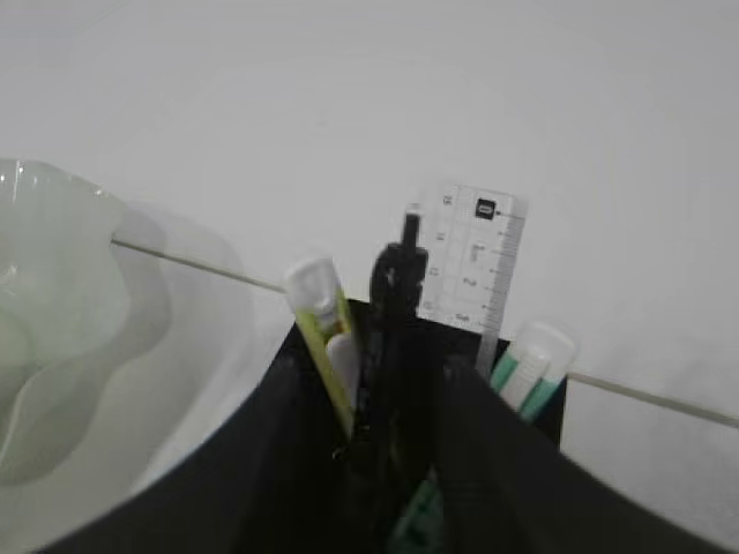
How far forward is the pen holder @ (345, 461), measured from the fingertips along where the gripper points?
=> About 2.5 cm
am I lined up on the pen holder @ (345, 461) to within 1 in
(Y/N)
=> N
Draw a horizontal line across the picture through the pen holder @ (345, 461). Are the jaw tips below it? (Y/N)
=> N
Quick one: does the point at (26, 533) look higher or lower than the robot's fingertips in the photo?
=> Lower
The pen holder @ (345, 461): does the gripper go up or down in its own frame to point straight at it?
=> Down
